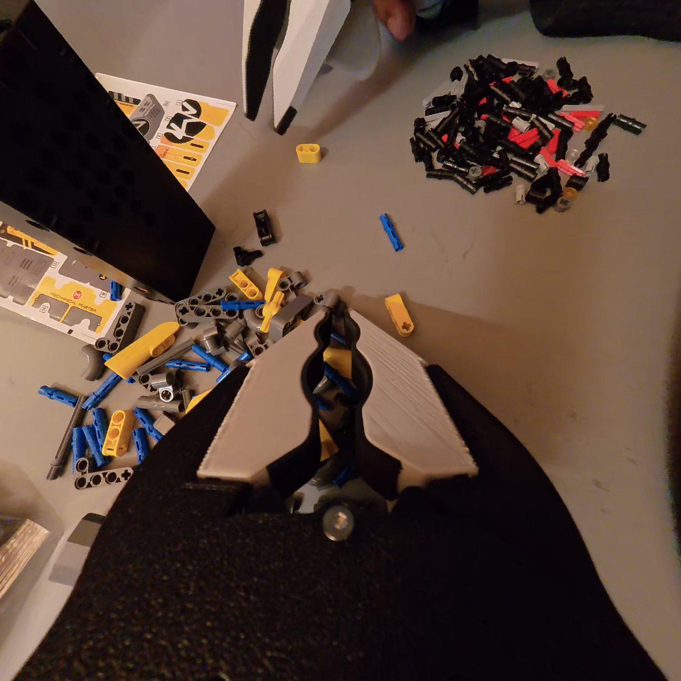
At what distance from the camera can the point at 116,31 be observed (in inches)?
9.50

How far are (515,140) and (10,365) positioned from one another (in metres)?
0.332

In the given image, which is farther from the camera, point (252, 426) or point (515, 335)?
point (515, 335)

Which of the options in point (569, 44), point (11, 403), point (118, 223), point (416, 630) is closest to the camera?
point (416, 630)

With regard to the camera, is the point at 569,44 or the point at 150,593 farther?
the point at 569,44

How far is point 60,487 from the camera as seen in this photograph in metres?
0.151

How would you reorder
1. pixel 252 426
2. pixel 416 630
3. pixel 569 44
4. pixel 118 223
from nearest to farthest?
pixel 416 630, pixel 252 426, pixel 118 223, pixel 569 44

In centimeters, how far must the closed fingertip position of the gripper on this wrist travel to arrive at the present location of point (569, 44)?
24.4

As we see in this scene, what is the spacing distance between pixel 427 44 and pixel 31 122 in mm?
244

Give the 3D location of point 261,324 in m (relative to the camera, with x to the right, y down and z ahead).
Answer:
(-0.042, -0.009, 0.154)

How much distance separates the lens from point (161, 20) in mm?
239

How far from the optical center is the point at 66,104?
0.311 ft

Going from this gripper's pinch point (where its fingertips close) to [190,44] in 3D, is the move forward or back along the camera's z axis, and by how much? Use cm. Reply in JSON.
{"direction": "forward", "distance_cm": 7.6}

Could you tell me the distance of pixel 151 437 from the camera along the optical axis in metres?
0.153

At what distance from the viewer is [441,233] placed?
6.62 inches

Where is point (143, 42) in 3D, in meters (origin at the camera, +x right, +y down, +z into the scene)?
(-0.162, -0.245, 0.235)

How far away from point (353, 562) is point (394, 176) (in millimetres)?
196

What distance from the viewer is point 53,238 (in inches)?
4.23

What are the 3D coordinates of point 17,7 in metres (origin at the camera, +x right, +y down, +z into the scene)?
(-0.092, -0.095, 0.081)

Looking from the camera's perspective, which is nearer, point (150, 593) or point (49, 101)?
point (150, 593)

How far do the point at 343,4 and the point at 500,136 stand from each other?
0.354ft

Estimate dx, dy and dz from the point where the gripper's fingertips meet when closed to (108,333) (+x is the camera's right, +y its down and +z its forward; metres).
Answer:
(-0.139, 0.010, 0.018)

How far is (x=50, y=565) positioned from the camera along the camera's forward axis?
141mm

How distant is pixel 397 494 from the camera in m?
0.071

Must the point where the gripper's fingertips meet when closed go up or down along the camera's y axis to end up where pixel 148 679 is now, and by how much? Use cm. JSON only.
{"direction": "down", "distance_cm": 5.8}

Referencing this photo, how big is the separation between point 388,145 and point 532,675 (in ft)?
0.747

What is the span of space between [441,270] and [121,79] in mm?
291
